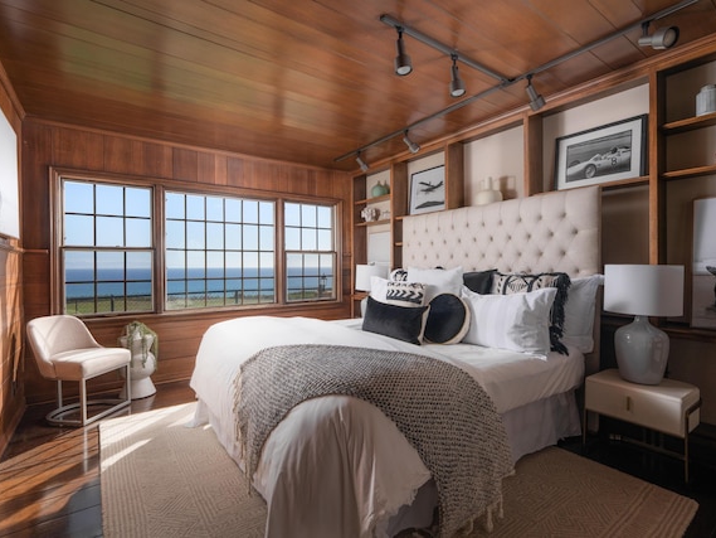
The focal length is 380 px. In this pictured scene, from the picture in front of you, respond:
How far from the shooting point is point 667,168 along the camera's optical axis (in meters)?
2.58

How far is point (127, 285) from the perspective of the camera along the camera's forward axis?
3.90m

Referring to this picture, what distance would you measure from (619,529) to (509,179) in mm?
2701

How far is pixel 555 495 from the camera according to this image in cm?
198

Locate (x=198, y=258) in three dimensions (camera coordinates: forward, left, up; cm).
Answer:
(438, 183, 11)

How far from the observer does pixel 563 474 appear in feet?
7.16

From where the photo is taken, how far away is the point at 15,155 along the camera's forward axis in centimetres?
289

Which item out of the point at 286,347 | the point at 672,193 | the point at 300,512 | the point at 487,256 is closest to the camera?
the point at 300,512

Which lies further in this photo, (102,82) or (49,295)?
(49,295)

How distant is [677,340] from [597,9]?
2083 mm

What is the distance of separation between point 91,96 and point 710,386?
478 cm

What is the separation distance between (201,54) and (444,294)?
227 cm

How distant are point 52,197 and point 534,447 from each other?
4.39 metres

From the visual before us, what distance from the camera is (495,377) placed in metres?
2.06

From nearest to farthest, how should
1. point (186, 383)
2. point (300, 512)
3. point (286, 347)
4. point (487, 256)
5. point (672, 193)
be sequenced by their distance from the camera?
1. point (300, 512)
2. point (286, 347)
3. point (672, 193)
4. point (487, 256)
5. point (186, 383)

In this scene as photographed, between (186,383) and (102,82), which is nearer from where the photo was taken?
(102,82)

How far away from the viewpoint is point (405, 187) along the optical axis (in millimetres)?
4673

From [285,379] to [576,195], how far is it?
7.86ft

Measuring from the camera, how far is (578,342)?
2.60 metres

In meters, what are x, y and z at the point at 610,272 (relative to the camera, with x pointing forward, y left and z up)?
(2.35, -1.55, -0.02)

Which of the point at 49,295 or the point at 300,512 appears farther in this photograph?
the point at 49,295

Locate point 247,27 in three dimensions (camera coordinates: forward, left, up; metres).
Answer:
(2.15, 0.62, 1.36)

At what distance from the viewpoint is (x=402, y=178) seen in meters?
4.65
